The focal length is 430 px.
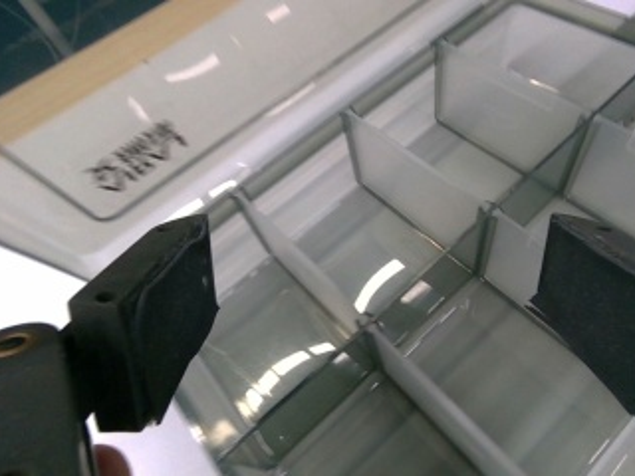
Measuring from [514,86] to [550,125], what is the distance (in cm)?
1.9

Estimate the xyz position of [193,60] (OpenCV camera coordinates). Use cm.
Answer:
(-7.5, -10.9, 26.8)

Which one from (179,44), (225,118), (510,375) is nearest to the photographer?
(510,375)

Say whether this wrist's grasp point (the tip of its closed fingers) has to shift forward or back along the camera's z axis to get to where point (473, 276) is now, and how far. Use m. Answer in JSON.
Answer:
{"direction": "forward", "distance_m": 0.041}

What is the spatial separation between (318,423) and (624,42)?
0.574 feet

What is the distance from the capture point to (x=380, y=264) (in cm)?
16.6

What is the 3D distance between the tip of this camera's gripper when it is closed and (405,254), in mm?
58

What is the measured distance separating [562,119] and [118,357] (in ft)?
0.48

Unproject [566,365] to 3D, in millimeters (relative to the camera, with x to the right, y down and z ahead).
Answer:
(79, 41, 131)

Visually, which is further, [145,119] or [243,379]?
[145,119]

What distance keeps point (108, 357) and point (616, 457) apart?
135 millimetres

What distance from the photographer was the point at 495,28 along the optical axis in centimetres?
18.3

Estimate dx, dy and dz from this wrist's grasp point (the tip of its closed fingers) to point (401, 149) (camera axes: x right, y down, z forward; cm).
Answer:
(1.0, -3.1, 2.9)

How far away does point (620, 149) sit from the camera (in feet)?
0.42

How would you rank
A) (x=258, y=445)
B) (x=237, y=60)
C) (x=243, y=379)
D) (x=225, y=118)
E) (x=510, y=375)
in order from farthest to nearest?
(x=237, y=60)
(x=225, y=118)
(x=243, y=379)
(x=510, y=375)
(x=258, y=445)

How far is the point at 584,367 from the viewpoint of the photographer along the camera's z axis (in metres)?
0.13

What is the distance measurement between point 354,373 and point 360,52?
0.590ft

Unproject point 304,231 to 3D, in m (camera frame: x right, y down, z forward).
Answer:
(-0.005, -0.003, 0.182)

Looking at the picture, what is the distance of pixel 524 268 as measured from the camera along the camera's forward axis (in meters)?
0.13

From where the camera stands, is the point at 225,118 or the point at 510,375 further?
the point at 225,118

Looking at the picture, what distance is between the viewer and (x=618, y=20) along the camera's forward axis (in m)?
0.15

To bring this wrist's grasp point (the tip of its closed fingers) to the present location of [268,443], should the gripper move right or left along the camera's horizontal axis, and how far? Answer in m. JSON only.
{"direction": "left", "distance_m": 0.031}

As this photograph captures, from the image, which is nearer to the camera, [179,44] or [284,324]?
[284,324]

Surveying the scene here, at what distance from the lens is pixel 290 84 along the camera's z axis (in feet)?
0.77

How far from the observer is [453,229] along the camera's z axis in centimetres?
14.7

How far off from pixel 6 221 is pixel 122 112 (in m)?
0.08

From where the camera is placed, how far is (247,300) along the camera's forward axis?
171 millimetres
